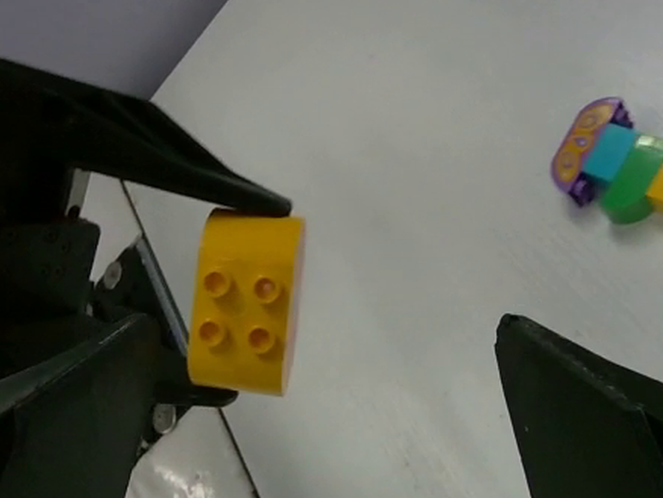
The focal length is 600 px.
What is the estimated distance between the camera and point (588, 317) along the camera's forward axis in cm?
35.5

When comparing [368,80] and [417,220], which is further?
[368,80]

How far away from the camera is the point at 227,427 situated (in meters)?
0.498

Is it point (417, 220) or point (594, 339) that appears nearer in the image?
point (594, 339)

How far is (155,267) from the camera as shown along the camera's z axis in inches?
23.63

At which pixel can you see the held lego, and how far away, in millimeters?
(247, 301), 191 millimeters

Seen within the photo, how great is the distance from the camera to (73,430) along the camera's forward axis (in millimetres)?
101

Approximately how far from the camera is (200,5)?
67.7 cm

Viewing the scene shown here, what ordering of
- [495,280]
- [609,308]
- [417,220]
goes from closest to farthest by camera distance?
1. [609,308]
2. [495,280]
3. [417,220]

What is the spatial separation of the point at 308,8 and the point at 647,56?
31.4 cm

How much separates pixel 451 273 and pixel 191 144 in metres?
0.245

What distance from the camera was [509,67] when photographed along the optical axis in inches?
16.77

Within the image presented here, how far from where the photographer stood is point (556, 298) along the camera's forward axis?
0.368 metres

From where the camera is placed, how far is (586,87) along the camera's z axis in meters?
0.389

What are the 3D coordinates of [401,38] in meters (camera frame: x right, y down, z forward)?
(0.058, -0.174, 0.490)

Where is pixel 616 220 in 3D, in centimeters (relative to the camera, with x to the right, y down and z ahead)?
(16.8, -1.7, 35.1)

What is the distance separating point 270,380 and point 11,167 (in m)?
0.109
